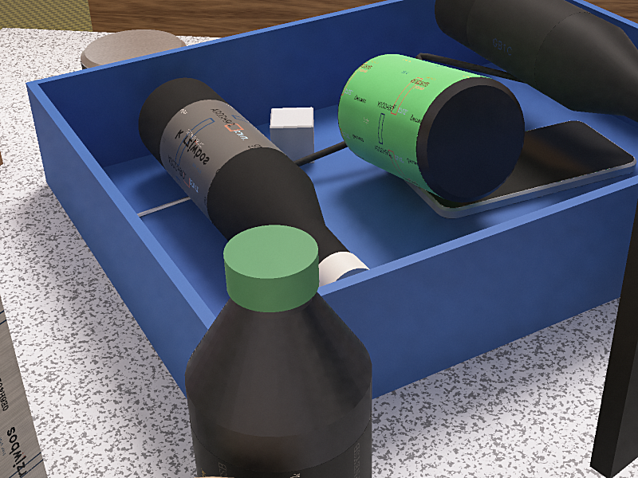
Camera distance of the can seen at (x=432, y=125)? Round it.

21 in.

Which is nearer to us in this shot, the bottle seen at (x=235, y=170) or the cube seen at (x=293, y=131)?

The bottle.

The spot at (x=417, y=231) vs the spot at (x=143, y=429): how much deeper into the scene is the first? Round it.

5 in.

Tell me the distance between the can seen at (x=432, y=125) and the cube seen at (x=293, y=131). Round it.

6 in.

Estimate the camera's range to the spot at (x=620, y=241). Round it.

21 in.

